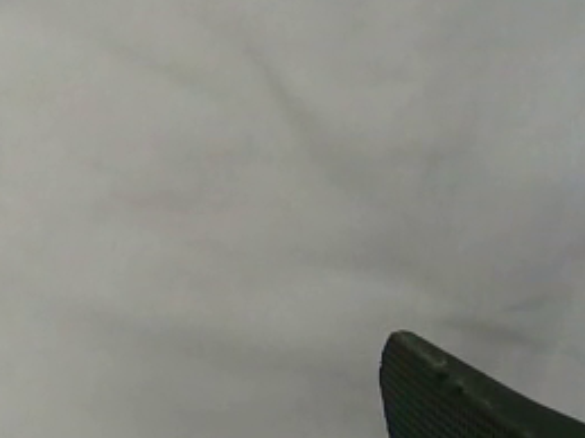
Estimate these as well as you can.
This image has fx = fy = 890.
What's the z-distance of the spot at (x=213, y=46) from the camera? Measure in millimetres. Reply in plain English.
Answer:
Somewhere near 221 millimeters.
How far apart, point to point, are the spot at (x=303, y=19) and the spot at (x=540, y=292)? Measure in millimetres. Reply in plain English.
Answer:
About 82 millimeters, straight-line.
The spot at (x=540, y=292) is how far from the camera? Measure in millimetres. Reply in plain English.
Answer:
Depth: 206 millimeters.
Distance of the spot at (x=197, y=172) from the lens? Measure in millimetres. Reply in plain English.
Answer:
224 millimeters or so.
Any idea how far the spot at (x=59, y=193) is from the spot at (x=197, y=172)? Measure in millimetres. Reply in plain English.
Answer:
About 40 millimeters.
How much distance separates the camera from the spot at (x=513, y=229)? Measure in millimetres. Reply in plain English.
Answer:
206 millimeters.
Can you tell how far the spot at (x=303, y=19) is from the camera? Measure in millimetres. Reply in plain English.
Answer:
It's roughly 214 millimeters from the lens.
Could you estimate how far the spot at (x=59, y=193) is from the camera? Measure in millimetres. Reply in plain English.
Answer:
235 millimeters from the camera.
